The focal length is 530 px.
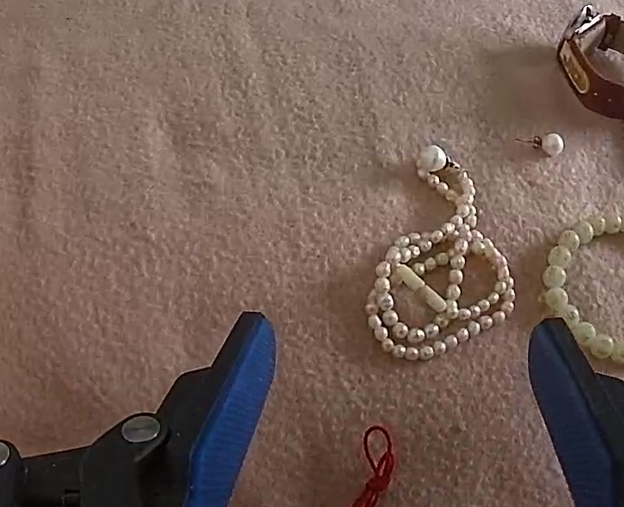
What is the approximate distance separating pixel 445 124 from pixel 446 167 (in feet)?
0.07

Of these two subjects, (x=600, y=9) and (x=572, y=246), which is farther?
(x=600, y=9)

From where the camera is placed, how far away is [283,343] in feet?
0.50

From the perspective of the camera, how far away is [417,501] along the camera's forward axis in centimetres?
13.2

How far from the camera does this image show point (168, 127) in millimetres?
184

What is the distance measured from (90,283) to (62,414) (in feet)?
0.14

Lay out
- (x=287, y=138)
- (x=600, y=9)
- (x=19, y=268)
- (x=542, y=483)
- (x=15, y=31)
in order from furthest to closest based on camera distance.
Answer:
(x=600, y=9)
(x=15, y=31)
(x=287, y=138)
(x=19, y=268)
(x=542, y=483)

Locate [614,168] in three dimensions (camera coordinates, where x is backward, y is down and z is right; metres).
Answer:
(-0.185, -0.032, 0.119)

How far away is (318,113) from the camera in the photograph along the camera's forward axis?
0.623ft

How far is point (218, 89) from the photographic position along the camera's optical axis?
0.633ft

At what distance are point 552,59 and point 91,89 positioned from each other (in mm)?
200

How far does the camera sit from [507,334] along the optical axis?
15.4cm

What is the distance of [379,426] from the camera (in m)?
0.14

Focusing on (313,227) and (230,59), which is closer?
(313,227)

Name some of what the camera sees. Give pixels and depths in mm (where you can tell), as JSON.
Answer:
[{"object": "pale bead bracelet", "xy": [612, 226]}, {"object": "pearl necklace", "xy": [465, 207]}, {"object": "loose pearl earring", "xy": [551, 144], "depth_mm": 182}]

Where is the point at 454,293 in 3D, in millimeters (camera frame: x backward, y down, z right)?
(-157, 12, 43)

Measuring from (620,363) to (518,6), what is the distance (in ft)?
0.59

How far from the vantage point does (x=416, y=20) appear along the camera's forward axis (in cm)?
21.7
